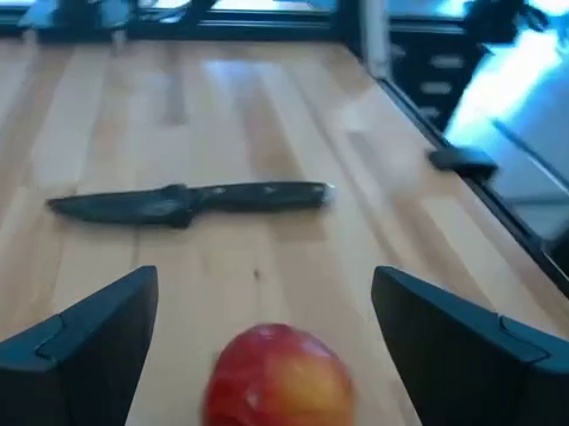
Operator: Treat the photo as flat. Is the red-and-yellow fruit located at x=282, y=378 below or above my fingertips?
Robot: Below
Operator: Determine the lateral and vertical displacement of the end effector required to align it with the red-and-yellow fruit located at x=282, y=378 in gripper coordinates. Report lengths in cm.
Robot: Right: 0.6cm; down: 4.6cm
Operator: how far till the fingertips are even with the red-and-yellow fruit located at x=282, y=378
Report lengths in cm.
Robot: 1.4cm
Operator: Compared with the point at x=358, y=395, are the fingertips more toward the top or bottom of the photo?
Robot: Top
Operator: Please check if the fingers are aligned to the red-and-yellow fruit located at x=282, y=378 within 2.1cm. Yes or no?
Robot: No
